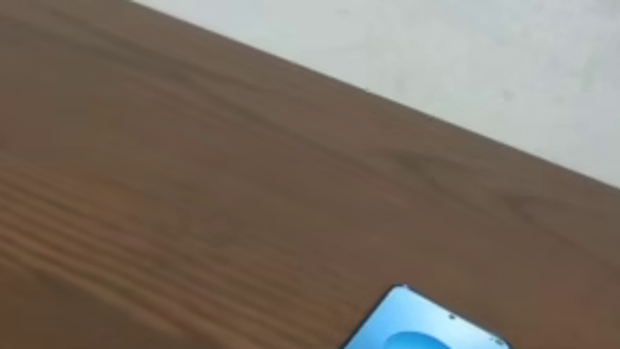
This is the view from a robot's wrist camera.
Pixel [61, 136] is how far from the camera? (in inches) Just the number. Answer: 17.2
At what distance from the camera does pixel [528, 306] appear? (in inches) Just the number. Answer: 16.2
I'd like to know the distance between pixel [433, 52] and pixel [203, 171]. (in inches) Just the number. Answer: 9.6
Let me know the depth of pixel [478, 16]. (in inches) Just the number. Answer: 22.3
Where along the depth axis is pixel [433, 52], counting from the camera? (in inches) Just the number. Answer: 23.1
So how far away from us is pixel [203, 171] in this picture? (in inches) Just the number. Answer: 17.5
